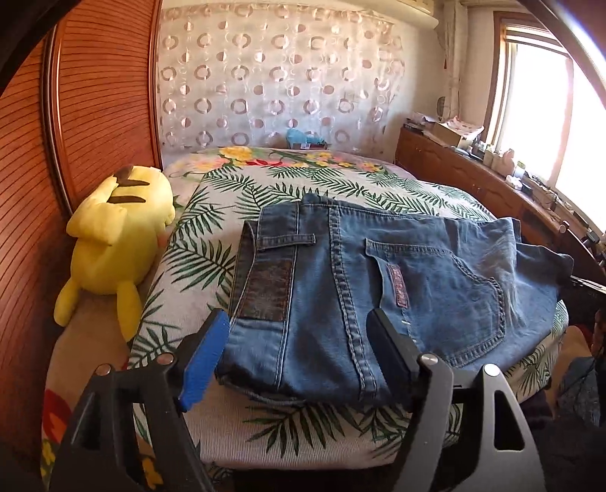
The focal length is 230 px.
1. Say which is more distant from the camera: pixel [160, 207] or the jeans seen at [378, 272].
pixel [160, 207]
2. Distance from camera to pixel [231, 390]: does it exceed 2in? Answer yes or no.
yes
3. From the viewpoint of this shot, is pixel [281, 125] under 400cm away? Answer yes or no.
yes
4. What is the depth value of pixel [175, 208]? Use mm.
657mm
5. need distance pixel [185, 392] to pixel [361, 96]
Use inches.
87.1in
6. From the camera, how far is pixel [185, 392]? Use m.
0.060m
